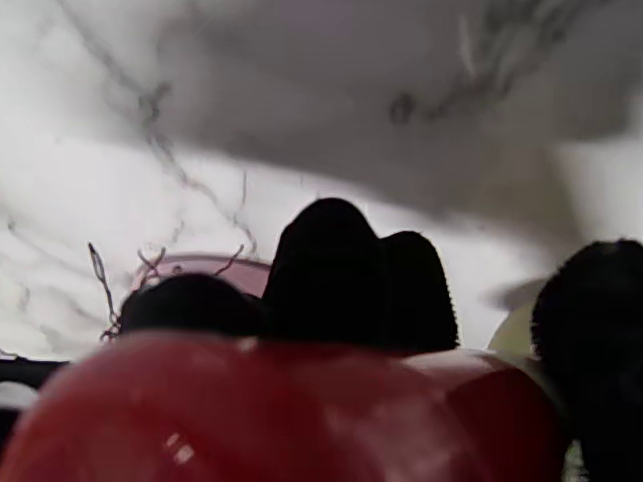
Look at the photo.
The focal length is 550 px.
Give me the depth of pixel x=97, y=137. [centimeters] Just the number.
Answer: 12
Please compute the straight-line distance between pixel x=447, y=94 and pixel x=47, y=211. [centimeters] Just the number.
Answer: 11
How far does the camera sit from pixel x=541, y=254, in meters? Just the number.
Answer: 0.17
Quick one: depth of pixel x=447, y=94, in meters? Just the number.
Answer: 0.11
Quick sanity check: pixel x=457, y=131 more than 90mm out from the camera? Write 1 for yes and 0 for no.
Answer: 1
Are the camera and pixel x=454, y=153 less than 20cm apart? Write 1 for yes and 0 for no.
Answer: 1
